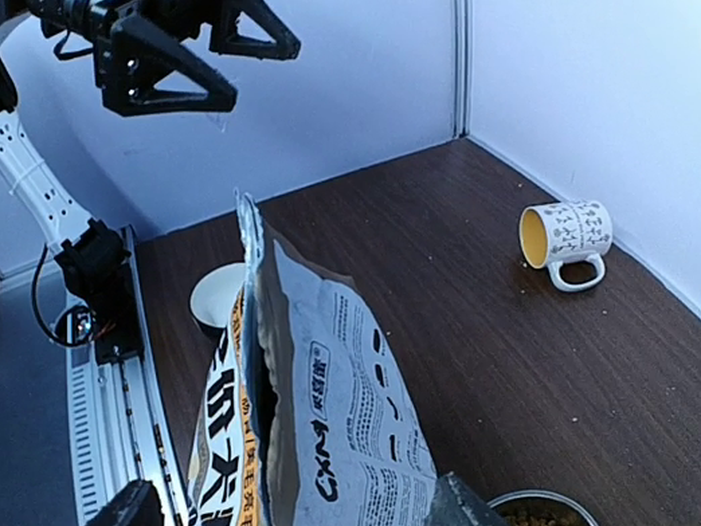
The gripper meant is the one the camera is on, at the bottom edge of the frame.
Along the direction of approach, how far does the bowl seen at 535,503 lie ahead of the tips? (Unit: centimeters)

14.0

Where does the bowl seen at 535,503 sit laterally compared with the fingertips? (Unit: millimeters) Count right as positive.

+210

